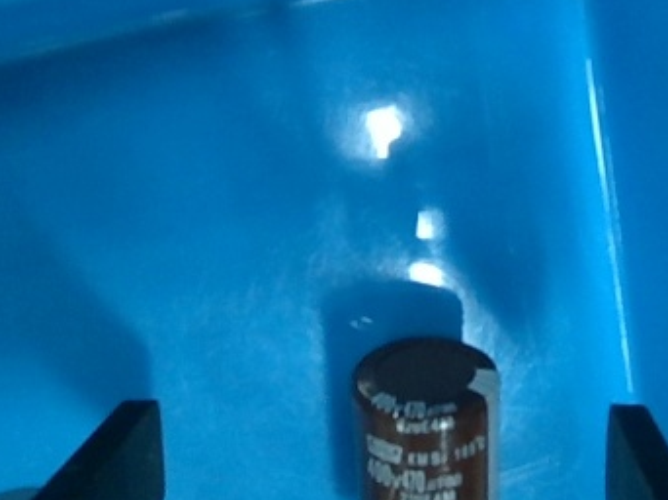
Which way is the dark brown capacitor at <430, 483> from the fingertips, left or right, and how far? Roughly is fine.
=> 1 centimeter right.
